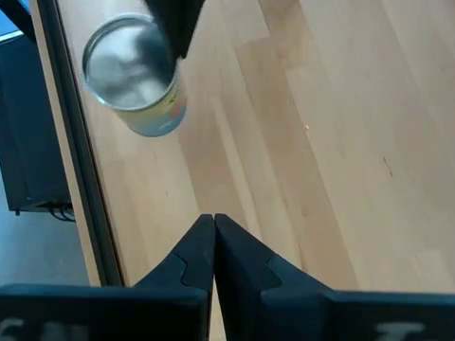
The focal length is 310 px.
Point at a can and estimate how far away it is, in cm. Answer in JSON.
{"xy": [128, 62], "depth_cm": 22.1}
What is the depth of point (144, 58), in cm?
22.0
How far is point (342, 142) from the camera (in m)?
0.35
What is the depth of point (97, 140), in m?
0.36
